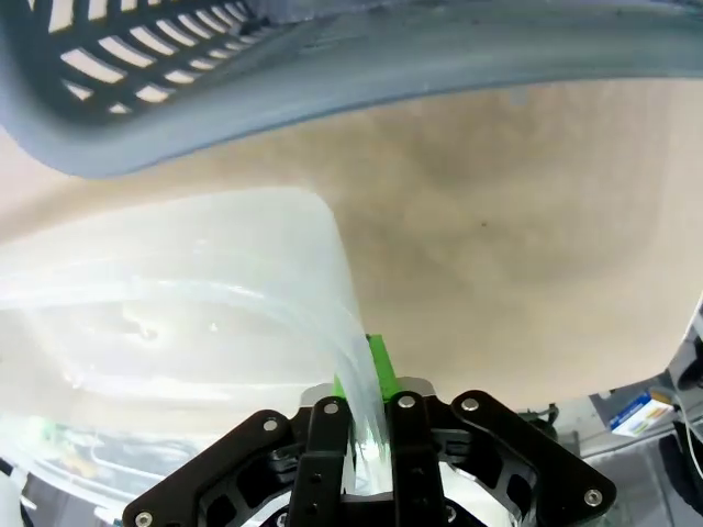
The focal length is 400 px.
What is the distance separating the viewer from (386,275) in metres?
0.208

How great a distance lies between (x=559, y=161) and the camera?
164mm

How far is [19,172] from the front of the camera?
172 mm

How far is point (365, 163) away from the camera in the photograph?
0.171 metres

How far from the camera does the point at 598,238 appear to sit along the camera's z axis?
18.8cm

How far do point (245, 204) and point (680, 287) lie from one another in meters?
0.277

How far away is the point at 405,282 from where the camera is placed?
8.31 inches

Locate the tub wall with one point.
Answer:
[221, 286]

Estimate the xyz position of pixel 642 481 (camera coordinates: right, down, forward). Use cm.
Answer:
(181.4, 131.1, 175.9)

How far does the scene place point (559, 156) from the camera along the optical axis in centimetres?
16.2

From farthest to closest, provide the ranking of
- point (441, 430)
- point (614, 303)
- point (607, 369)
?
point (607, 369) > point (614, 303) > point (441, 430)

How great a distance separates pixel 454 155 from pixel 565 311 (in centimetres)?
12.7

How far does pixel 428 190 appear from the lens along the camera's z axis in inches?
6.98

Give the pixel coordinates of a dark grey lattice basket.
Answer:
(331, 56)

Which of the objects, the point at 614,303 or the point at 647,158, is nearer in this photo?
the point at 647,158

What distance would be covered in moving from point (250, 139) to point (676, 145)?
0.213 m

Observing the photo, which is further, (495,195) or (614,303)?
(614,303)

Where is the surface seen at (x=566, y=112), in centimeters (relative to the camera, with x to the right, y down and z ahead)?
(9.5, -7.0, 14.9)

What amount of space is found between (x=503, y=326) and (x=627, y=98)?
149 mm
